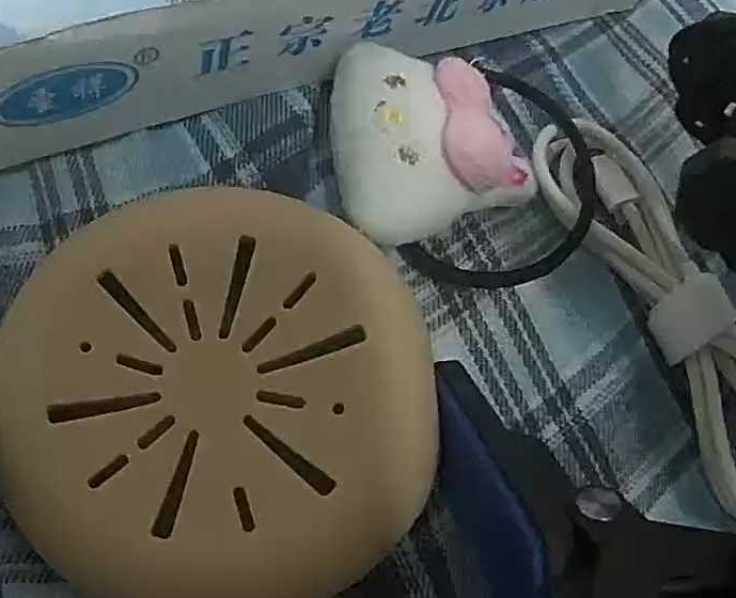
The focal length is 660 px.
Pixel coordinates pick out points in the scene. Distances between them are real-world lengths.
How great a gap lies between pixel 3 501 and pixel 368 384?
66 millimetres

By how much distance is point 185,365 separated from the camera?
0.107 m

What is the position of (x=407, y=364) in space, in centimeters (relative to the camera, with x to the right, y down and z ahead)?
(0.7, 1.1, 11.3)

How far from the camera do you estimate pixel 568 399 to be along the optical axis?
137 mm

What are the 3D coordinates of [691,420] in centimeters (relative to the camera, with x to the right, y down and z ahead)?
(7.7, 3.0, 14.0)

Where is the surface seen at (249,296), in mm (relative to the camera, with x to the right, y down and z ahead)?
(-20, 0, 113)

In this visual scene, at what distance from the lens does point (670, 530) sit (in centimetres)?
8.4

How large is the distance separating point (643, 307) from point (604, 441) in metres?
0.035

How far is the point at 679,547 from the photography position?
81 millimetres

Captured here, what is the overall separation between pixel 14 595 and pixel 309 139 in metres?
0.114

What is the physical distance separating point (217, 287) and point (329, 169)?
4.5cm

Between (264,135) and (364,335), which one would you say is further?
(264,135)

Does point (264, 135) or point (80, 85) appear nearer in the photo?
point (80, 85)

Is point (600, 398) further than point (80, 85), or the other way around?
point (600, 398)

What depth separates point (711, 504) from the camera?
0.435 ft

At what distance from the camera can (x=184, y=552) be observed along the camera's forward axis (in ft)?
0.309

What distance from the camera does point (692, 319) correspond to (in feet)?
0.436

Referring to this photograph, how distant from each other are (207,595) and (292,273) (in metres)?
0.057

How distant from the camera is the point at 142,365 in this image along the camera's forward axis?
4.16 inches

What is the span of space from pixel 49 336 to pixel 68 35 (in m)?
0.054

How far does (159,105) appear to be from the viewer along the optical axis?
5.22 inches
